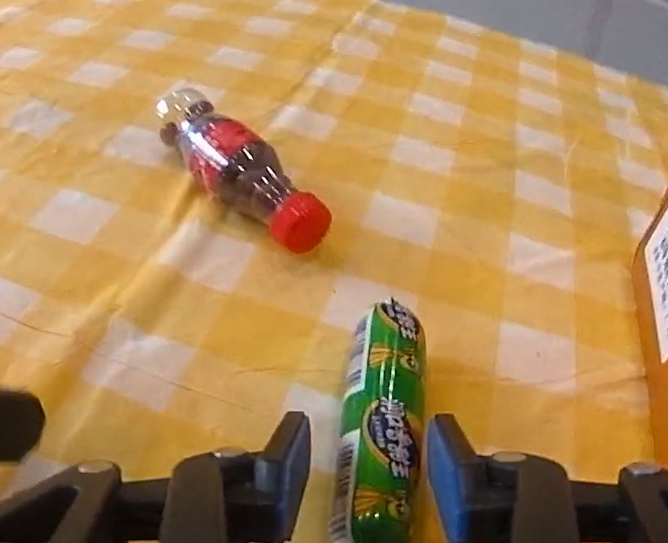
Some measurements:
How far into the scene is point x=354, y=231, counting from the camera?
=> 248 millimeters
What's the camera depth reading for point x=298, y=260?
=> 231 millimeters
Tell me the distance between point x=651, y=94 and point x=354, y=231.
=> 330 millimeters
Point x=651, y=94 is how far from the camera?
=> 432 millimeters
